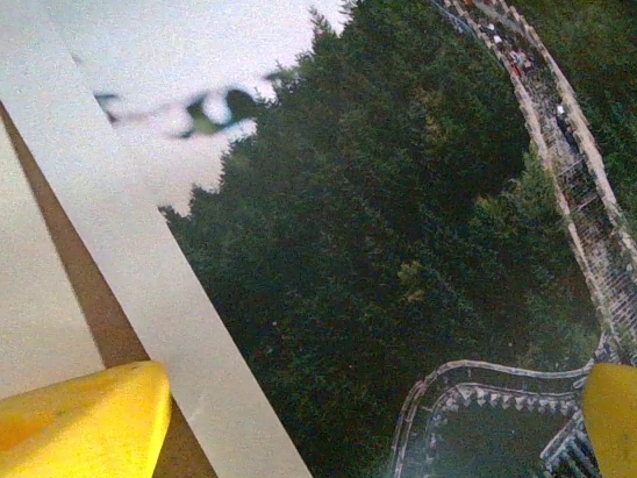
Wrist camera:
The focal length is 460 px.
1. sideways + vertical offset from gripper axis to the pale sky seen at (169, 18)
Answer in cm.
In the gripper's own frame, pointing the fingers straight at the pale sky seen at (169, 18) calls for a shift of 5.2 cm to the left and 6.6 cm up.
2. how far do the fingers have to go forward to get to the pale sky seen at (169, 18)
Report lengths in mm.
The fingertips would come level with the pale sky seen at (169, 18) after a forward move of 54 mm.
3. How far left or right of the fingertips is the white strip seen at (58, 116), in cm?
For the fingers to line up with the white strip seen at (58, 116), the hand should shift 7.0 cm to the left.
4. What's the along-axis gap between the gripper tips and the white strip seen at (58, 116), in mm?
Looking down the gripper's axis, the fingertips are behind the white strip seen at (58, 116) by 30 mm.
